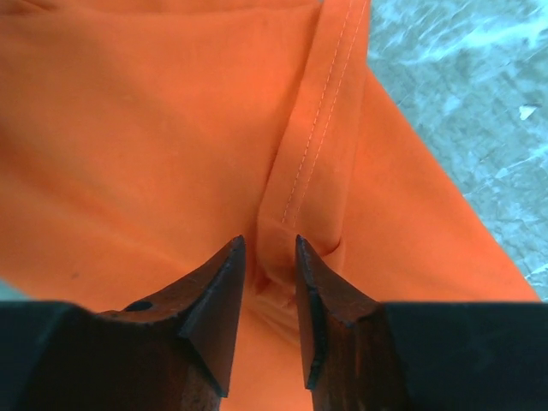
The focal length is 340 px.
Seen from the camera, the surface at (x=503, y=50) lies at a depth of 175 mm.
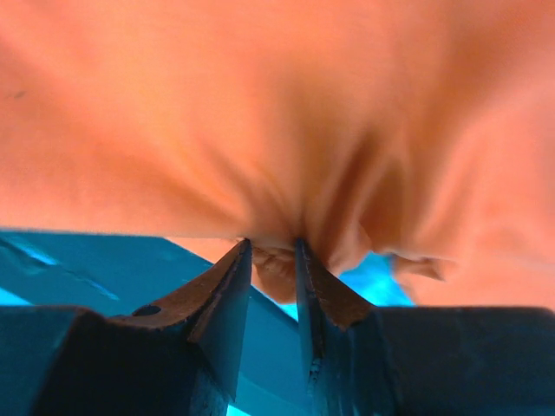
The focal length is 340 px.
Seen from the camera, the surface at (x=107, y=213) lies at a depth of 136 mm.
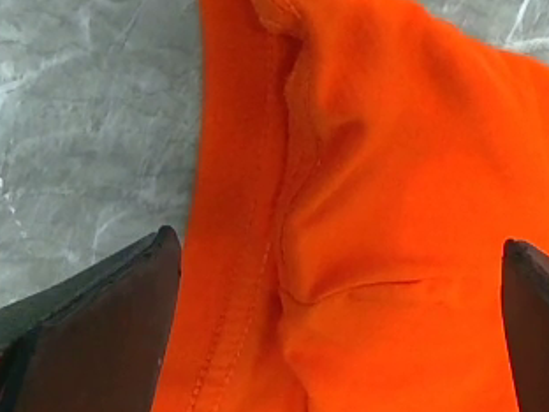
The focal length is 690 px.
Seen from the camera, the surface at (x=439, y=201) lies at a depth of 237 mm.
